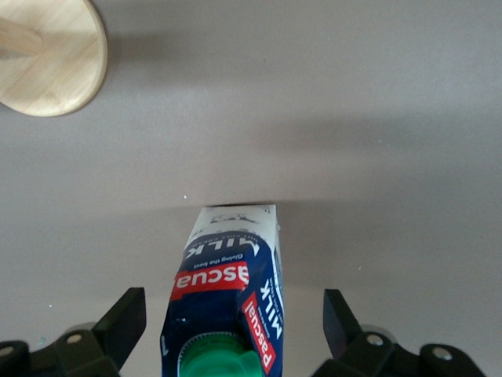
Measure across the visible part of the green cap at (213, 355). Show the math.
Real size ≈ 3.2 cm
Edges: (183, 355), (257, 355)
Apparent size = 257 − 183 = 74 px
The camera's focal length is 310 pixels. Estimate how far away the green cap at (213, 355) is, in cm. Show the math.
Distance = focal length × real size ÷ apparent size = 310 × 3.2 ÷ 74 = 13.4 cm
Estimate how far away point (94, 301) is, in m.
0.342
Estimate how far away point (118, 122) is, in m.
0.293
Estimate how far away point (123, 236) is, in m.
0.322
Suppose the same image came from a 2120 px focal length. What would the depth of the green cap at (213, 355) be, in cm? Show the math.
Distance = focal length × real size ÷ apparent size = 2120 × 3.2 ÷ 74 = 91.7 cm
